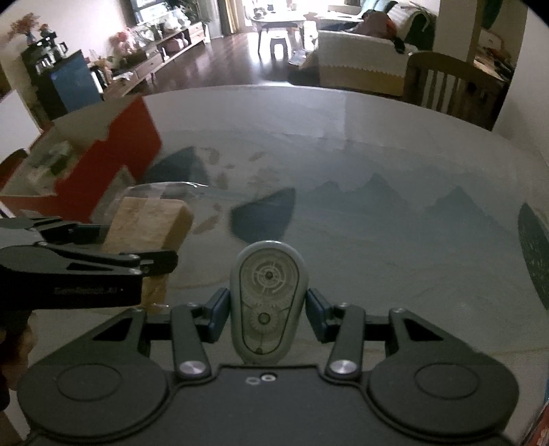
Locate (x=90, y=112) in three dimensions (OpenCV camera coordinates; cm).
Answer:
(-32.8, -22.6, 34.0)

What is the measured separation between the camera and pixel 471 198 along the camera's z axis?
28.3 centimetres

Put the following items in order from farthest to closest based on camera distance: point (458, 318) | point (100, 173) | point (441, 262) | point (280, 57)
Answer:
point (280, 57) > point (100, 173) > point (441, 262) > point (458, 318)

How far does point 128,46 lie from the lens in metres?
2.034

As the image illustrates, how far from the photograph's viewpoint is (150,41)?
232.1cm

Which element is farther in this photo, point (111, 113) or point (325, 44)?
point (325, 44)

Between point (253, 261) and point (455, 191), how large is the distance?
1.064 ft

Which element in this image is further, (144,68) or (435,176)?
(144,68)

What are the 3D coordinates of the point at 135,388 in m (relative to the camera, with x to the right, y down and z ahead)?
(-0.033, 0.037, 0.047)

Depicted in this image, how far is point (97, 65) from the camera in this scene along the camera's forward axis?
1.653 metres

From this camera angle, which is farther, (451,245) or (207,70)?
(207,70)

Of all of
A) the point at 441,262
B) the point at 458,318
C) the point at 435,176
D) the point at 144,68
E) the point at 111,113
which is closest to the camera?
the point at 458,318

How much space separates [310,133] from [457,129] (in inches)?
12.31

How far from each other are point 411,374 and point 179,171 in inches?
14.69

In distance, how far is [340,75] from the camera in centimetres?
150.0

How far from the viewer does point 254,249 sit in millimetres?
138

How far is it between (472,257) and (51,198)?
493 millimetres

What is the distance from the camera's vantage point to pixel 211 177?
1.115ft

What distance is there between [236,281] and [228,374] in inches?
2.99

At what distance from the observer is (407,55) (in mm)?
1198

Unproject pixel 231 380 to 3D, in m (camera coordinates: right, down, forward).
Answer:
(-0.010, 0.036, 0.056)

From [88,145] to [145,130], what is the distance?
0.655 ft

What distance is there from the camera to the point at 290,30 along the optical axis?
2975 millimetres
